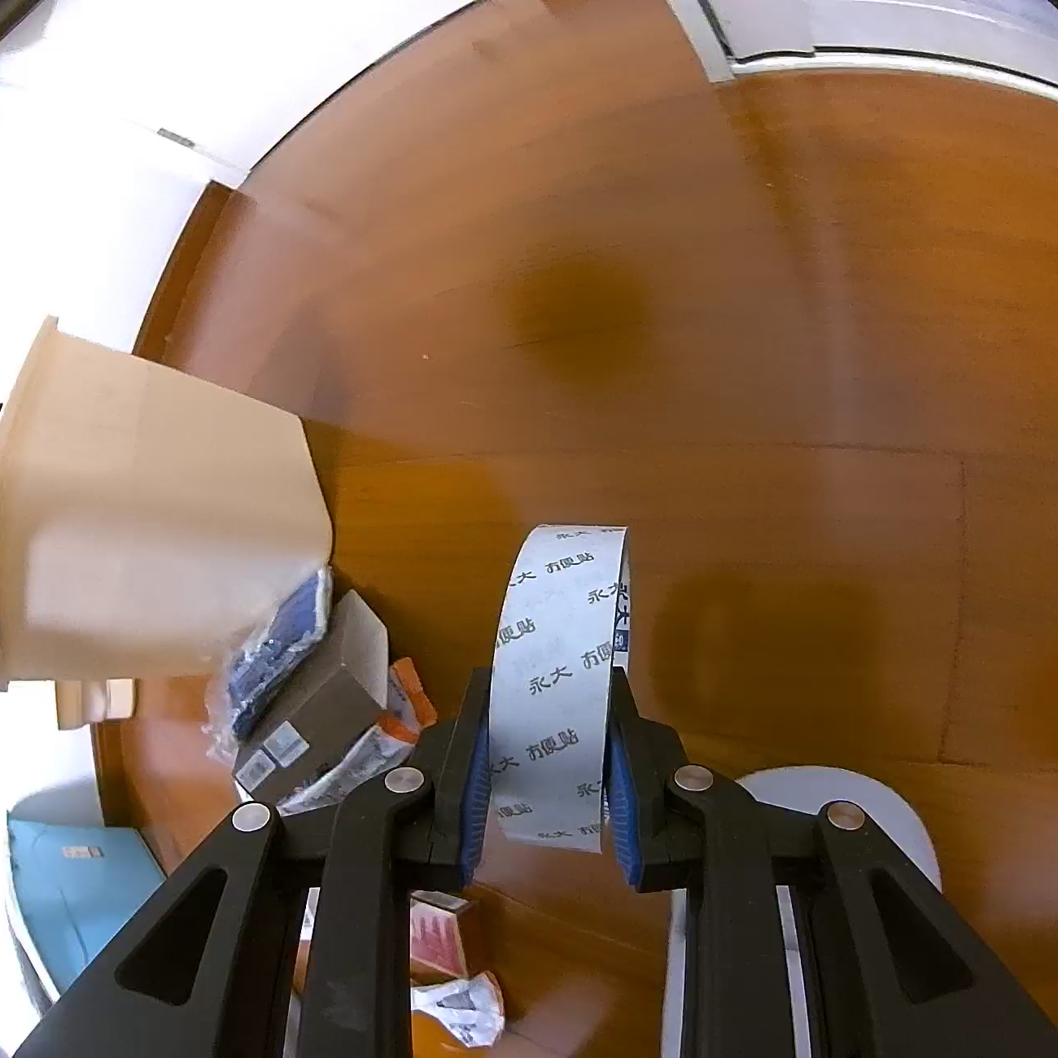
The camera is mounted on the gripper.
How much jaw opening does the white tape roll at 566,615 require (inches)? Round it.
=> Probably around 1 inch.
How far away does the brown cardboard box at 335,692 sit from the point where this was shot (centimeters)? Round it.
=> 25 centimeters or so.
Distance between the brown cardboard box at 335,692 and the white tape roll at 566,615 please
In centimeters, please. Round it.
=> Close to 20 centimeters.
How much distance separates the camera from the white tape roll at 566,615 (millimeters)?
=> It's about 111 millimeters away.
